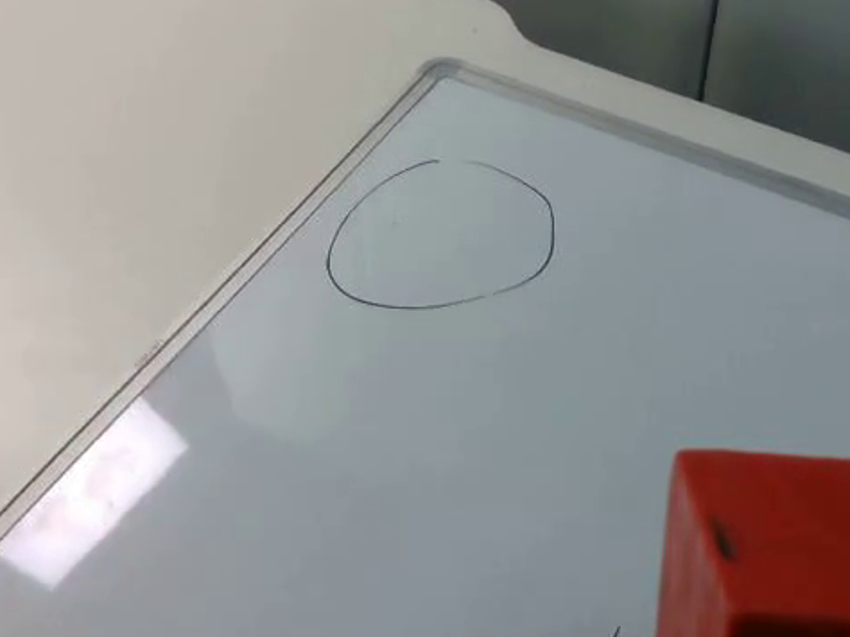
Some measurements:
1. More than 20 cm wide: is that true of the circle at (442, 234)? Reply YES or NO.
NO
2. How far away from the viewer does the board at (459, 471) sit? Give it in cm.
approximately 54.7 cm
